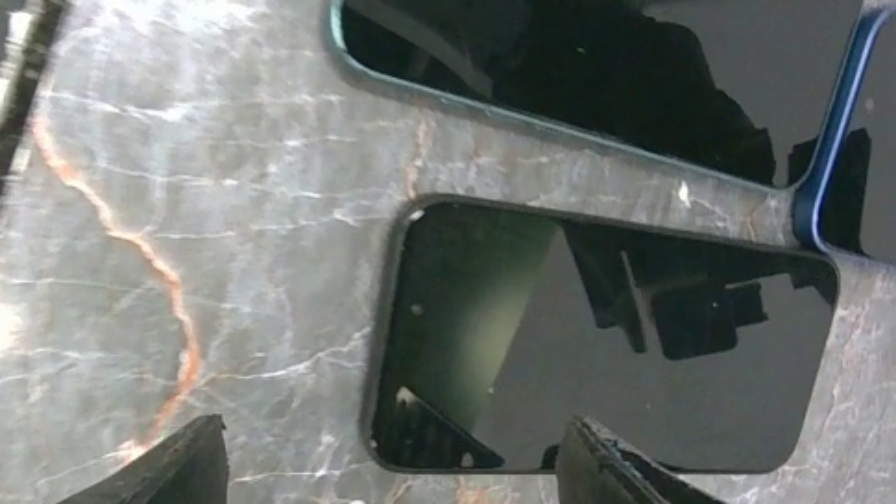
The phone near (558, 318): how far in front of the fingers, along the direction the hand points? Approx. 5.7 centimetres.
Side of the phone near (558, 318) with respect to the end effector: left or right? Right, no doubt.
